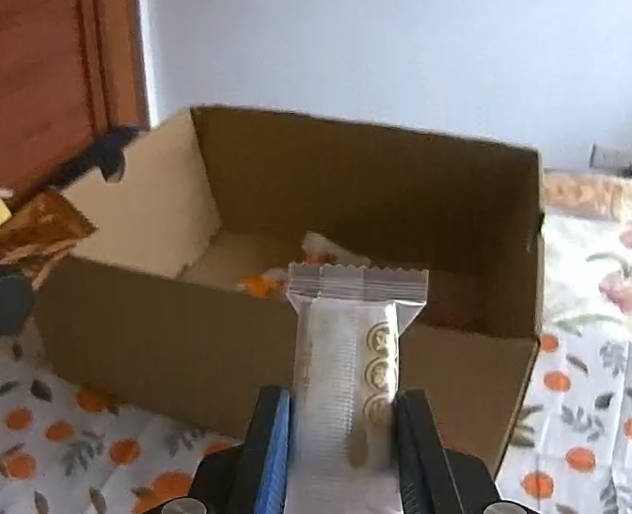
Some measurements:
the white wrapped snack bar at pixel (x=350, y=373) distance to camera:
121 mm
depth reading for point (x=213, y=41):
2115 mm
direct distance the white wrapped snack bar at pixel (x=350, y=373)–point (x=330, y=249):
353 mm
